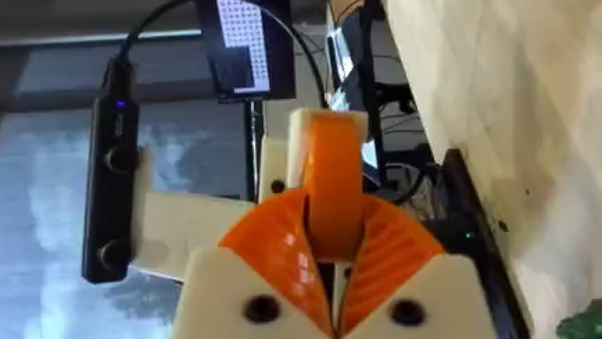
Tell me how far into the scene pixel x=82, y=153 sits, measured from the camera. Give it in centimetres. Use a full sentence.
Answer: The distance from the camera to pixel x=82, y=153 is 273.0cm.
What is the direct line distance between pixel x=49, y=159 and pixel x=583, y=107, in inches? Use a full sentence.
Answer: A straight line from pixel x=49, y=159 to pixel x=583, y=107 would be 111.6in long.
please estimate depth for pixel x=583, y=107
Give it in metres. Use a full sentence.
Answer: Pixel x=583, y=107 has a depth from the camera of 0.287m.
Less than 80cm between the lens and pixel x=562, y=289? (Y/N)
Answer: Y
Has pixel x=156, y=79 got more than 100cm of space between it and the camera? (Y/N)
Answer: Y
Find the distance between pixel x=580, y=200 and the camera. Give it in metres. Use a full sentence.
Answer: Pixel x=580, y=200 sits 0.298m from the camera.
